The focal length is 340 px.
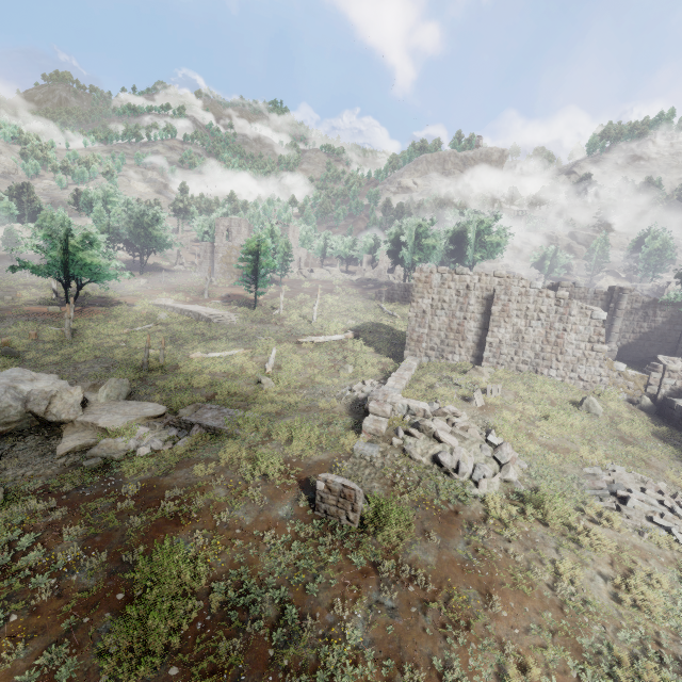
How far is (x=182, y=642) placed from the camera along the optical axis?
6.73m

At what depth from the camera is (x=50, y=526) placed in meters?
8.67

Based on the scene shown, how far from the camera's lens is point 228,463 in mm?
11594

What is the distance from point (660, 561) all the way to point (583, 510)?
1.97m

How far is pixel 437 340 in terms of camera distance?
23.1m

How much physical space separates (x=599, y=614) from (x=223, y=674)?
8.47 meters

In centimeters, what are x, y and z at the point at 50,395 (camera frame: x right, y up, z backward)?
(-1290, -244, -1515)

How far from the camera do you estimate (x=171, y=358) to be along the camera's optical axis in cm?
2403

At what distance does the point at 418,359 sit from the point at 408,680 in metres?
17.4

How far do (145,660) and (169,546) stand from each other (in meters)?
2.28

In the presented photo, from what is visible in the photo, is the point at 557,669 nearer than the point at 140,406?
Yes

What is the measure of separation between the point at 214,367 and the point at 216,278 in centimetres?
4910

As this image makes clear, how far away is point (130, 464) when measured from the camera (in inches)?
447

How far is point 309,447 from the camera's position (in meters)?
12.2

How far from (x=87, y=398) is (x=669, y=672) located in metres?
22.1

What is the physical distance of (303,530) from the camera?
30.4ft

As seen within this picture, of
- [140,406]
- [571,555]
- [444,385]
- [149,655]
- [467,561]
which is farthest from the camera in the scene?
[444,385]

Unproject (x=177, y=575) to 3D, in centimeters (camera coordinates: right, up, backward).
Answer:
(-373, -535, -777)

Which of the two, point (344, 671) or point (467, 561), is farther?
point (467, 561)

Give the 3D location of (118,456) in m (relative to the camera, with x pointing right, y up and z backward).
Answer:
(-7.93, -4.12, -12.16)

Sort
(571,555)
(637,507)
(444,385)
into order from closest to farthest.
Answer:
(571,555) → (637,507) → (444,385)

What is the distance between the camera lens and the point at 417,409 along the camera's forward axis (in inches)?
556

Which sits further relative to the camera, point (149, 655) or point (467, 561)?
point (467, 561)
